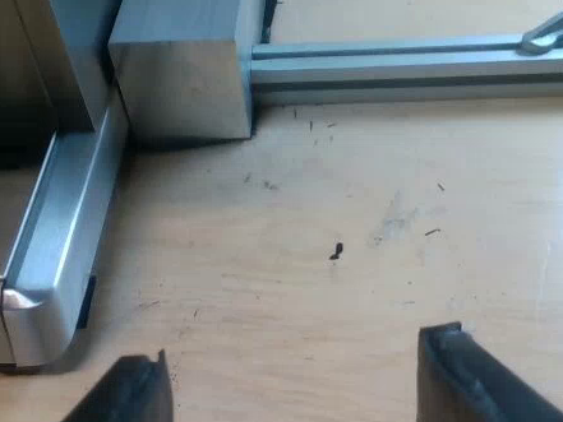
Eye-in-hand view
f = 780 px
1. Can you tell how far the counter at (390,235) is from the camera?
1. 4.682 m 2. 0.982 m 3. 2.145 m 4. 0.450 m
4.
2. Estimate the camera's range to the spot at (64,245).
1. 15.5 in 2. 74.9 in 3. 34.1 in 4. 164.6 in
1.
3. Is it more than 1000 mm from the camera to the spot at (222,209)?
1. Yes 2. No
2.
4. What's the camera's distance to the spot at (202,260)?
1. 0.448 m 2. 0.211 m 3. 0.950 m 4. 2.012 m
1.
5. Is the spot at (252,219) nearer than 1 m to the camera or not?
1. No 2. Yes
2.
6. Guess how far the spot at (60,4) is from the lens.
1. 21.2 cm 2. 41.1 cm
2.
